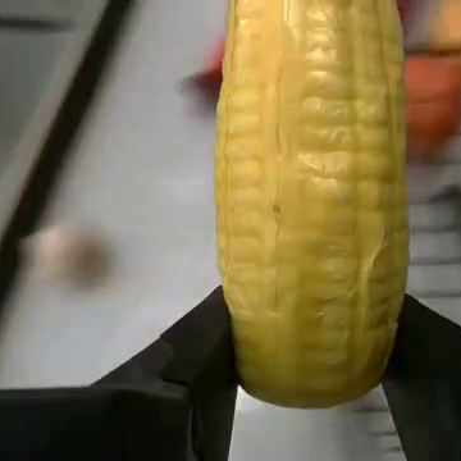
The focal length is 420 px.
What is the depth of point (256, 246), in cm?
8.0
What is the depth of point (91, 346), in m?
0.29
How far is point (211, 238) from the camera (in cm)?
32.3
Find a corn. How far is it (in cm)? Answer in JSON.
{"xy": [311, 192], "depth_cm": 7.6}
